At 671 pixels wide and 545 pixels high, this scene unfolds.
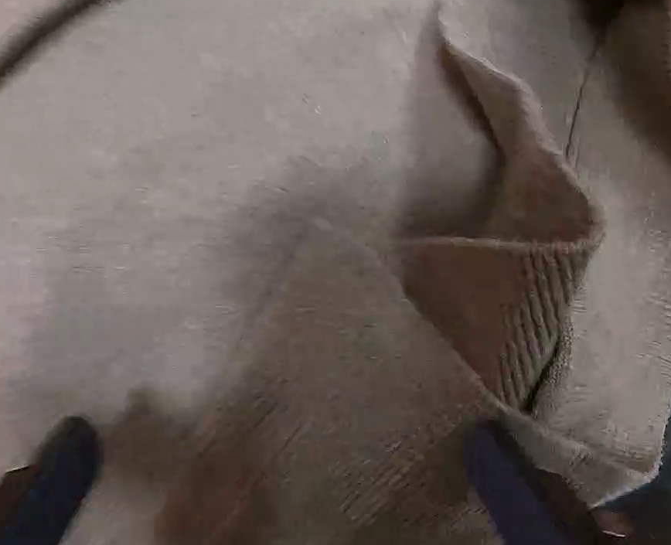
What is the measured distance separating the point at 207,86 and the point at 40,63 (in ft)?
0.191

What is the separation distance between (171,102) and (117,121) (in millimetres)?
18

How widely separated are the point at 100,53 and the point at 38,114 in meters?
0.028

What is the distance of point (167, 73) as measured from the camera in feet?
0.435

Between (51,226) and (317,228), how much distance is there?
0.279ft

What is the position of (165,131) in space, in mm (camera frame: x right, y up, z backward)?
(-51, 44, -135)

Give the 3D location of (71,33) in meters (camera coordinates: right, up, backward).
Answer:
(-0.084, 0.080, -0.125)

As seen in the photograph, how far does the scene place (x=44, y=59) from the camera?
0.403 ft

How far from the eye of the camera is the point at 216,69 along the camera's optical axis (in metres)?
0.137

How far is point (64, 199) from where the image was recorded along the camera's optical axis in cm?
12.8

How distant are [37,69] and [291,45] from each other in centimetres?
8.5

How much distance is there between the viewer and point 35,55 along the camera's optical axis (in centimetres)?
12.2

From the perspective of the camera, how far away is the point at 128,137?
131 mm

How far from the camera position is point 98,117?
12.8cm

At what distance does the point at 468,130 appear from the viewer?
6.52 inches

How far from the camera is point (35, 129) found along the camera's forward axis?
0.123 metres

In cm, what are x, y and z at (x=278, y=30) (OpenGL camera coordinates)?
(-1.7, 8.0, -14.3)
